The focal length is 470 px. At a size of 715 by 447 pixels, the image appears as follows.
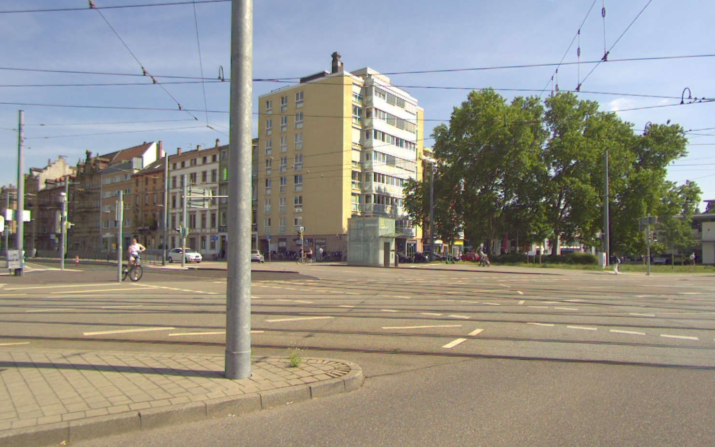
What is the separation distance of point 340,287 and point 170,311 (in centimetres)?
765

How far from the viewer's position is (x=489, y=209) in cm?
5546

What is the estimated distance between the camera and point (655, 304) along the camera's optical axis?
12673 mm

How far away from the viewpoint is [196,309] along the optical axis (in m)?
9.98

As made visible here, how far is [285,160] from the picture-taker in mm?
64602

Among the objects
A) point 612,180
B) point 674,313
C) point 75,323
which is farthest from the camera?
point 612,180

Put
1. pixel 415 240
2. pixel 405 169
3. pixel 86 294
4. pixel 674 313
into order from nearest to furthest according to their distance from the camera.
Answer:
1. pixel 674 313
2. pixel 86 294
3. pixel 405 169
4. pixel 415 240

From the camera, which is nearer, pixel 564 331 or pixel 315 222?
pixel 564 331

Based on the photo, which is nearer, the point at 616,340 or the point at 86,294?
the point at 616,340

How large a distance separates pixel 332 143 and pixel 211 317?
52.1 metres

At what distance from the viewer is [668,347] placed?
715cm

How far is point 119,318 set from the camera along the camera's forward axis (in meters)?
8.44

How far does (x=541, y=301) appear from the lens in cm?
1303

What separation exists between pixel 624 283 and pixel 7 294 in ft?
72.1

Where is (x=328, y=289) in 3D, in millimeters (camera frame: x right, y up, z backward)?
(-963, -2078, -15439)

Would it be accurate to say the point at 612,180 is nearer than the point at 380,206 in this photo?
Yes

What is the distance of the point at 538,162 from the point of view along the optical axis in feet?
173

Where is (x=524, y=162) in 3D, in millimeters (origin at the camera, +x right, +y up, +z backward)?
(17395, 6127, -51533)

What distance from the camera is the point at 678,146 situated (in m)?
61.6

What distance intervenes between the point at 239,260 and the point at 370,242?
37720 mm

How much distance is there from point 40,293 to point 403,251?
60.8 meters

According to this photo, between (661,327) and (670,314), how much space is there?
2.42 m

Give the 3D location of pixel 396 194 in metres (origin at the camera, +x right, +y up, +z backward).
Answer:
(5.28, 3.90, -67.09)
